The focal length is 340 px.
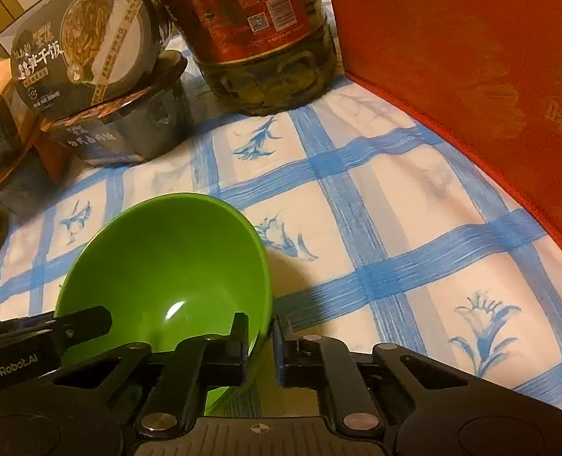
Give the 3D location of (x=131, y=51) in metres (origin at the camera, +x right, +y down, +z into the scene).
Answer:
(-0.131, -0.160, 0.258)

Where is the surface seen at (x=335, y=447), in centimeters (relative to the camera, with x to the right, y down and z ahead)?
(1.0, 3.7, 5.0)

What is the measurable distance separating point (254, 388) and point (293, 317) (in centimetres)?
5.4

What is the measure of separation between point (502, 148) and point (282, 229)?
18.3cm

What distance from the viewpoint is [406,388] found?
0.217ft

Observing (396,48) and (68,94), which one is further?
(68,94)

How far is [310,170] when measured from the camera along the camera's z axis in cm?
29.2

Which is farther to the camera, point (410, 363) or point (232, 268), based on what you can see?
point (232, 268)

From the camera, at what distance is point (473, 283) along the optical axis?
0.202m

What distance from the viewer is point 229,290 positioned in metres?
0.200

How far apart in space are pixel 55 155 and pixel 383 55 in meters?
0.419

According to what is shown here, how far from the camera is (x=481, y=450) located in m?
0.043

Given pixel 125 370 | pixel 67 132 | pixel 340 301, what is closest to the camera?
pixel 125 370

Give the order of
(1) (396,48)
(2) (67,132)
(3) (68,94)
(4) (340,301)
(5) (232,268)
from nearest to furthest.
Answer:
1. (5) (232,268)
2. (4) (340,301)
3. (1) (396,48)
4. (3) (68,94)
5. (2) (67,132)

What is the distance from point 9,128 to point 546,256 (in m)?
0.535

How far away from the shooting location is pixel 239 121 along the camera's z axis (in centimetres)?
35.5

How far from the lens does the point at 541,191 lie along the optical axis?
0.639 feet

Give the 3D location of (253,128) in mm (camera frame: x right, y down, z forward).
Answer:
(-28, -102, 343)

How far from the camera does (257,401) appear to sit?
20.1 cm

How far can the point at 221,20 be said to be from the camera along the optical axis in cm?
26.5

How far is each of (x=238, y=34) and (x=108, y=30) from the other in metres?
0.121

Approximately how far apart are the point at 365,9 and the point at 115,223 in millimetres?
261

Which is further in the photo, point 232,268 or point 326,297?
point 326,297
